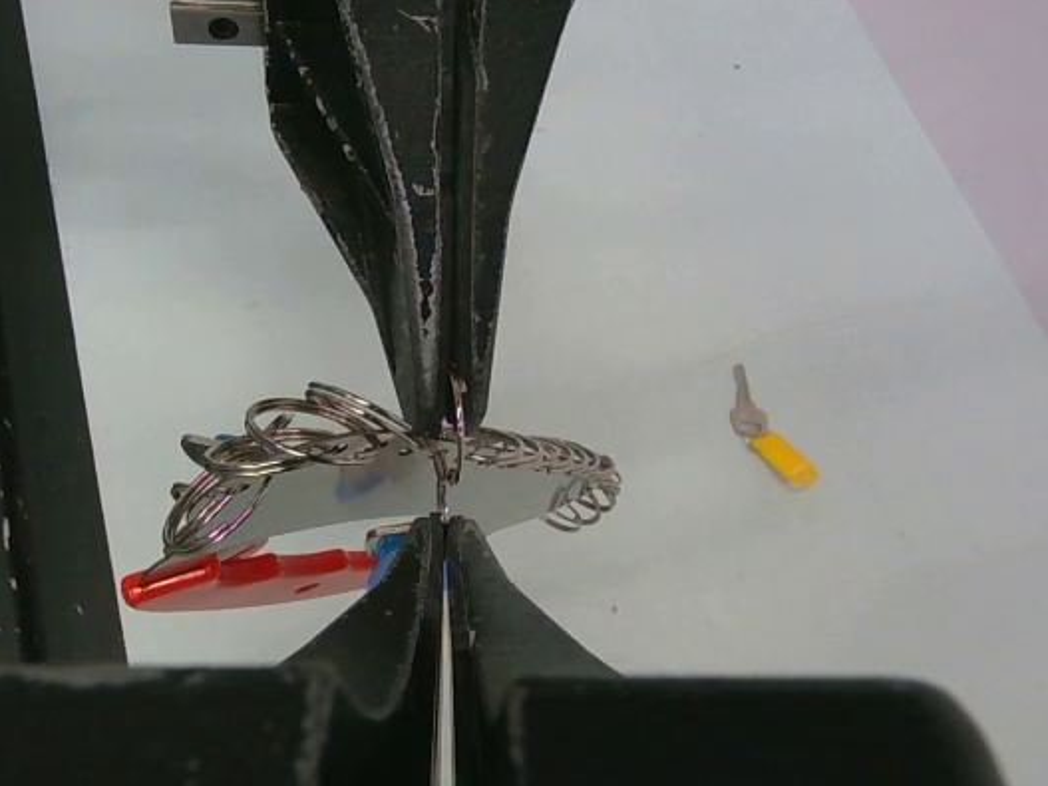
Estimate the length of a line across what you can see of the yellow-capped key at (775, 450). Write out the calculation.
Real span ≈ 7.1 cm
Edge pixels: (736, 395), (802, 487)
Span in pixels = √((802 - 736)² + (487 - 395)²) = 113 px
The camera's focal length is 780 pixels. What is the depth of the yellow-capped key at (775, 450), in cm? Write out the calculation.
Distance = focal length × real span / span in pixels = 780 × 7.1 / 113 = 49.0 cm
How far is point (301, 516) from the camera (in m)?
0.17
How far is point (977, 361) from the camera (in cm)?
57.0
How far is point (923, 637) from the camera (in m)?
0.47
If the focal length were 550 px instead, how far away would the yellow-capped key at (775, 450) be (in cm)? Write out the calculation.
Distance = focal length × real span / span in pixels = 550 × 7.1 / 113 = 34.6 cm
